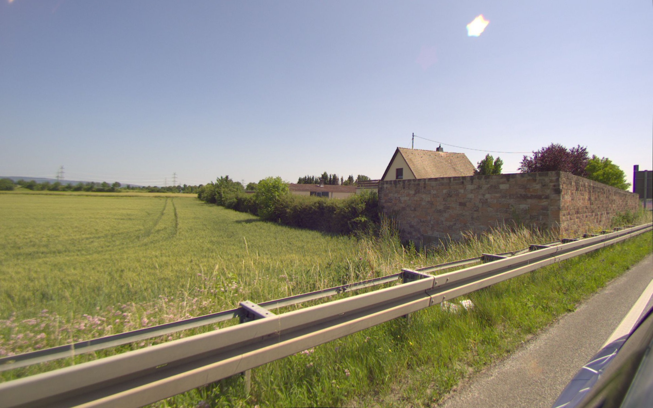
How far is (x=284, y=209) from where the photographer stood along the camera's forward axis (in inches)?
1115

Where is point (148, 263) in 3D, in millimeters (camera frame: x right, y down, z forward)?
(-5070, 1783, 9867)

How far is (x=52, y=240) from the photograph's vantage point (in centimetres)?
1725

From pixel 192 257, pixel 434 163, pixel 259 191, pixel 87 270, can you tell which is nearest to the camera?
pixel 87 270

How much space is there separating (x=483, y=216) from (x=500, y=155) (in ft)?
111

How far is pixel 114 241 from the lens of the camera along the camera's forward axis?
1844 cm

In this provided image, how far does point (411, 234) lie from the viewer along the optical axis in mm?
15491

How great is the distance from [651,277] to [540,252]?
142 inches

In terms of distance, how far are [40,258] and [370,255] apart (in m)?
11.7

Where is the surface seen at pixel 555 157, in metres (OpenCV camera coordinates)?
(20.90, -3.63, 30.25)

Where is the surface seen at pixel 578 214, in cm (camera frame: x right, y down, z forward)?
(840, 44, 1106)

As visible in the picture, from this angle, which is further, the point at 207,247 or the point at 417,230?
the point at 417,230

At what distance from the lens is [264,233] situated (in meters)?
20.6

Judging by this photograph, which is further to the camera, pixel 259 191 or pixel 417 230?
pixel 259 191

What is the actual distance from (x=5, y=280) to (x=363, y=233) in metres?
12.7

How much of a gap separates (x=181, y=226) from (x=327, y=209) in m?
11.0

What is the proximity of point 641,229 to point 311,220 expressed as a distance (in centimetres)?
1669

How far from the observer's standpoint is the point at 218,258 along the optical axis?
10713 mm

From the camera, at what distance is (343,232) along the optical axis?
59.3ft

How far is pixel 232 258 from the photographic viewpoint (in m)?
10.7

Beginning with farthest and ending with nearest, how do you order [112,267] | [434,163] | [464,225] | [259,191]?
1. [434,163]
2. [259,191]
3. [464,225]
4. [112,267]

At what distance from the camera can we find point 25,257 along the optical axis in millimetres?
11962

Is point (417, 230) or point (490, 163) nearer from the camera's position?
point (417, 230)
